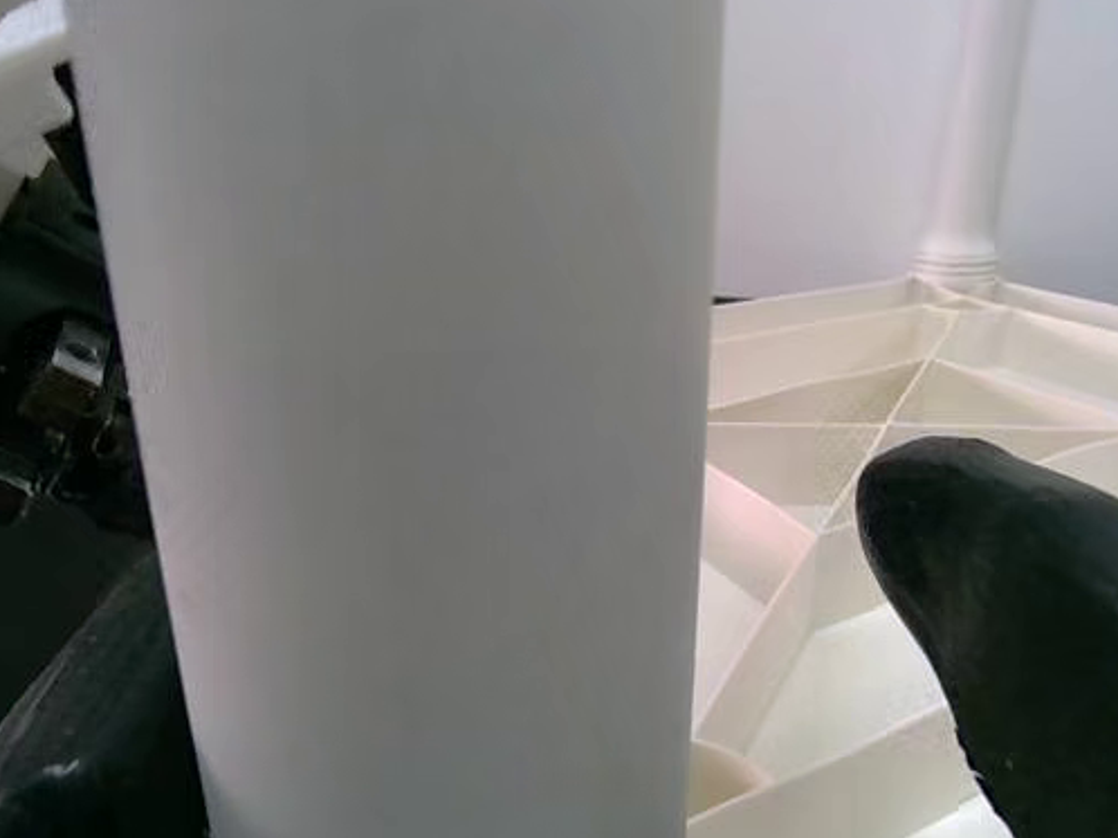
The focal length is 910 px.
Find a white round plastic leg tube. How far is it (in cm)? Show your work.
Location: (405, 124)
Opposite edges: (140, 429), (701, 429)
Size in pixels = 701 - 140 = 561 px
Physical size ≈ 3.8 cm
Depth = focal length · physical size / size in pixels = 910 · 3.8 / 561 = 6.2 cm
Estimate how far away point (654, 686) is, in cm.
6.7
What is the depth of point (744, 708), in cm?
20.2
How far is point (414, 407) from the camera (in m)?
0.057
